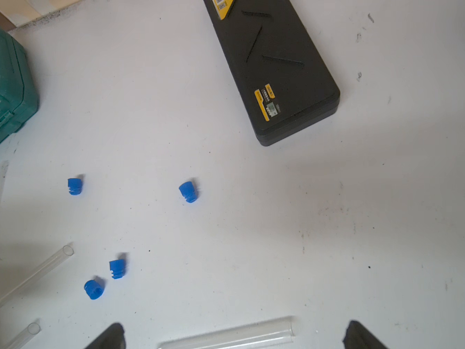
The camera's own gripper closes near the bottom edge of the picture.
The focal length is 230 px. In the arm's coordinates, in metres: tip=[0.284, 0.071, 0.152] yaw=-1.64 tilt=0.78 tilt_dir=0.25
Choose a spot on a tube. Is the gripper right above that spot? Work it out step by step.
Tube: at (273, 332)
Spot straight below the gripper: (274, 299)
Gap right in the picture ≈ -0.002 m
Gap up in the picture ≈ -0.028 m
Picture right, in the arm's axes = (cos(yaw), sin(yaw)) = (cos(-1.64), sin(-1.64)) = (-0.069, -0.998)
Picture up, in the arm's axes = (-sin(yaw), cos(yaw)) = (0.998, -0.069)
Move = gap right × picture right + gap up × picture up = -0.002 × (-0.069, -0.998) + (-0.028) × (0.998, -0.069) = (-0.028, 0.004) m
New position = tip + move = (0.284, 0.071) + (-0.028, 0.004) = (0.256, 0.075) m
Distance to move = √((-0.028)² + 0.004²) = 0.028 m
Lined up (within 0.02 m)? 0.028 ≥ 0.02, so no
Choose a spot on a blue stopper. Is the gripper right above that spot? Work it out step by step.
Blue stopper: at (188, 190)
Spot straight below the gripper: (274, 299)
Gap right in the picture ≈ -0.094 m
Gap up in the picture ≈ 0.111 m
Picture right, in the arm's axes = (cos(yaw), sin(yaw)) = (cos(-1.64), sin(-1.64)) = (-0.069, -0.998)
Picture up, in the arm's axes = (-sin(yaw), cos(yaw)) = (0.998, -0.069)
Move = gap right × picture right + gap up × picture up = -0.094 × (-0.069, -0.998) + 0.111 × (0.998, -0.069) = (0.117, 0.086) m
New position = tip + move = (0.284, 0.071) + (0.117, 0.086) = (0.401, 0.157) m
Distance to move = √(0.117² + 0.086²) = 0.145 m
Lined up (within 0.02 m)? 0.145 ≥ 0.02, so no
